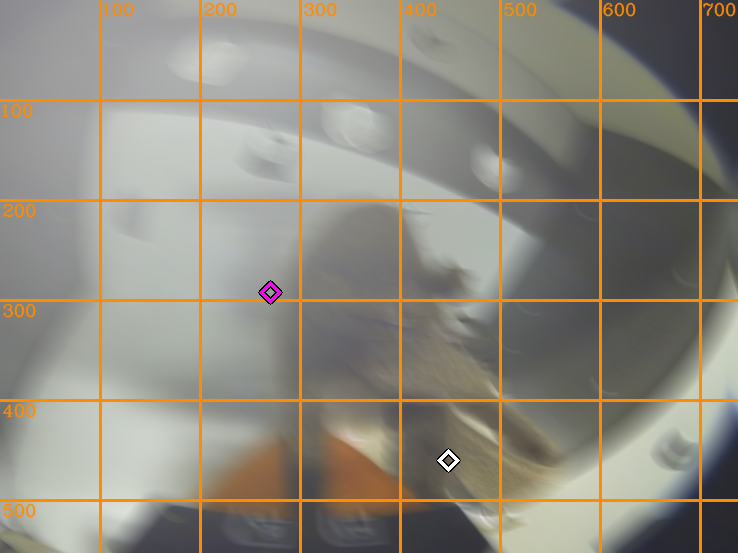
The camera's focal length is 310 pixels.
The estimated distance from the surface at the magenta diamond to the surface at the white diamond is 0.223m.
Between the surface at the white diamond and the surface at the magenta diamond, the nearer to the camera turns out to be the surface at the white diamond.
